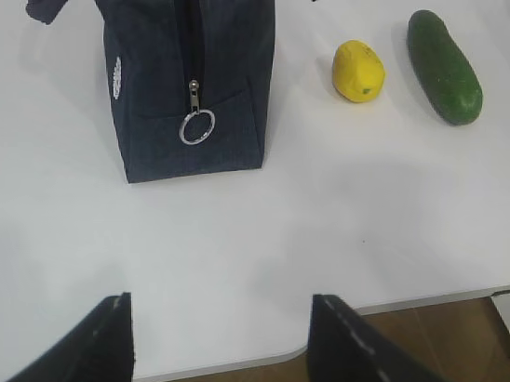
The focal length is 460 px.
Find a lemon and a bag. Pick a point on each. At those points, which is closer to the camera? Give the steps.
Lemon: at (358, 71), depth ~ 46.6 cm
Bag: at (184, 83), depth ~ 36.1 cm
Comparison: 36.1 < 46.6
Answer: bag
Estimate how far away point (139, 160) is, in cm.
41.5
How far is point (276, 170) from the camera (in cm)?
44.2
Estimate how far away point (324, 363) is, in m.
0.10
